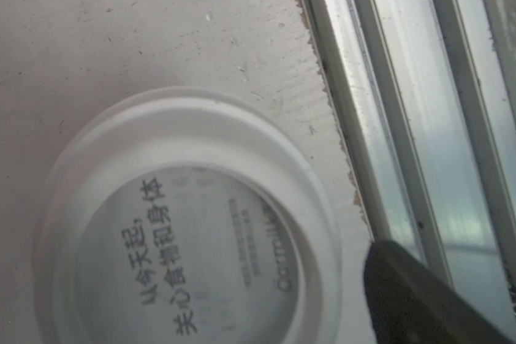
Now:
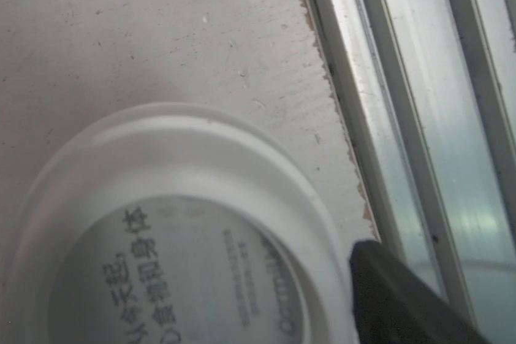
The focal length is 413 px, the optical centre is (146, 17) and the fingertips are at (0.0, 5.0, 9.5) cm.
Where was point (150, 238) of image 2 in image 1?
[164, 206]
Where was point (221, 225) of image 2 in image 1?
[227, 194]
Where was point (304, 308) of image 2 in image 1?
[299, 267]
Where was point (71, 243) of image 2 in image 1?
[93, 210]
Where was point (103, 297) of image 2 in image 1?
[121, 259]
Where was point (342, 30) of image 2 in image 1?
[335, 29]
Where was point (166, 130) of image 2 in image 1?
[178, 109]
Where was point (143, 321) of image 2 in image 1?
[156, 282]
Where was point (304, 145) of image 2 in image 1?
[299, 135]
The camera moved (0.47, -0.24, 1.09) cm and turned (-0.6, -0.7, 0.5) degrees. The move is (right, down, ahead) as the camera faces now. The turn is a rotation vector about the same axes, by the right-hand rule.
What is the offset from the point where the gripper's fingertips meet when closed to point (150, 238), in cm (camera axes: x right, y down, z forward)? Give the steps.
Same point in image 1: (164, 206)
Lens distortion: small
Corrected for the turn = (164, 206) rotated by (0.6, 0.7, -0.5) degrees = (171, 201)
Parallax in y = 201 − 238 = -37 px
Pixels from centre = 201 − 17 = 184 px
Depth = (focal length × move down − pixels from centre × move ahead) / parallax = (413 × (-0.24) − 184 × 1.09) / (-37) = (-99.12 − 200.56) / (-37) = -299.68 / (-37) = 8.1 cm
Right of the camera ≈ 0.0 cm
Down from the camera ≈ 4.1 cm
Offset = (right, down, depth) − fingertips = (0.0, 4.1, 8.1) − (0.0, 5.0, 9.5) = (0.0, -0.9, -1.4) cm
Between the fingers? maybe
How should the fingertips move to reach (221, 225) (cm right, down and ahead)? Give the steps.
Same point in image 1: (227, 194)
Lens distortion: small
Corrected for the turn = (227, 194) rotated by (0.6, 0.7, -0.5) degrees = (233, 189)
Parallax in y = 189 − 225 = -36 px
Pixels from centre = 189 − 17 = 172 px
Depth = (focal length × move down − pixels from centre × move ahead) / parallax = (413 × (-0.24) − 172 × 1.09) / (-36) = (-99.12 − 187.48) / (-36) = -286.6 / (-36) = 8.0 cm
Right of the camera ≈ 1.4 cm
Down from the camera ≈ 3.7 cm
Offset = (right, down, depth) − fingertips = (1.4, 3.7, 8.0) − (0.0, 5.0, 9.5) = (1.4, -1.3, -1.5) cm
Between the fingers? no
